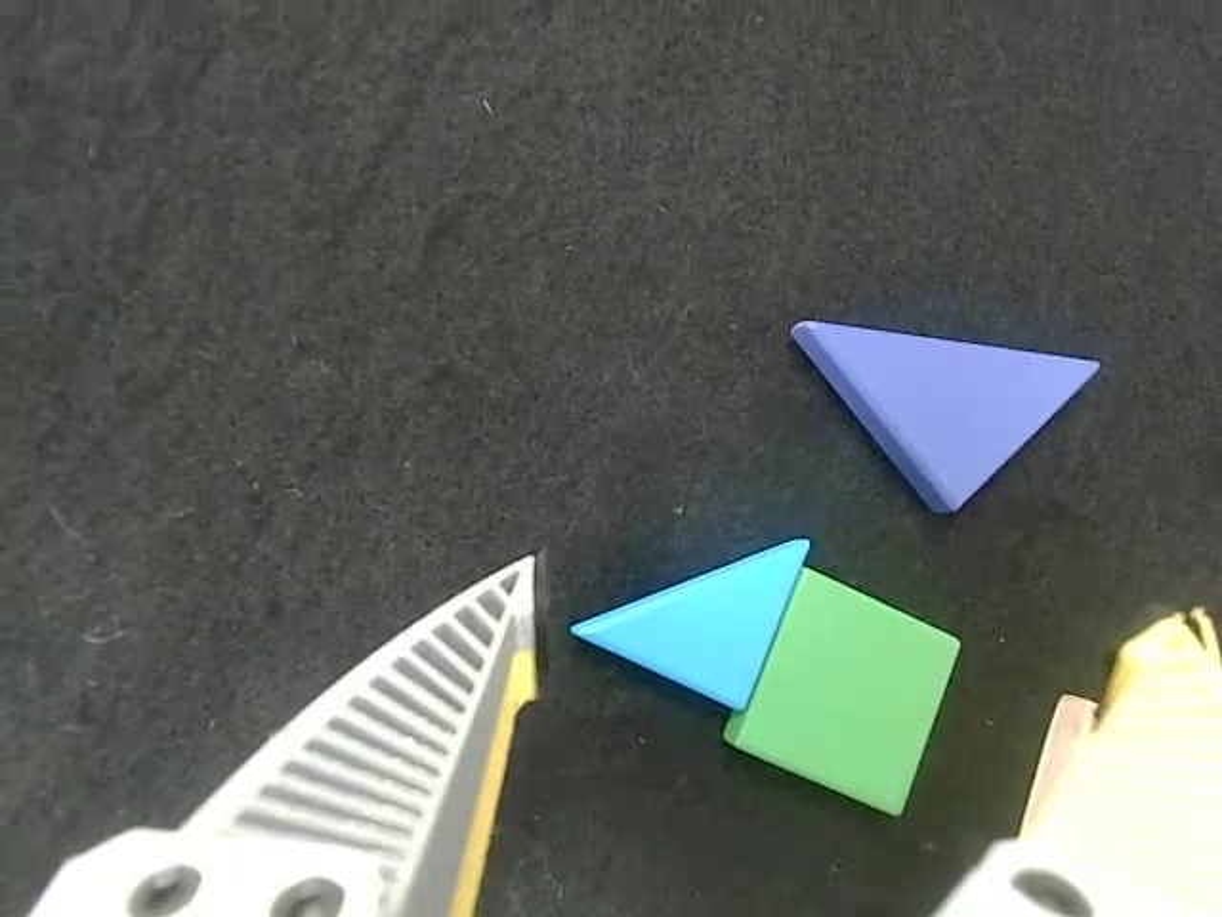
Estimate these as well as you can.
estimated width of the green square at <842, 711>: 1.3 in
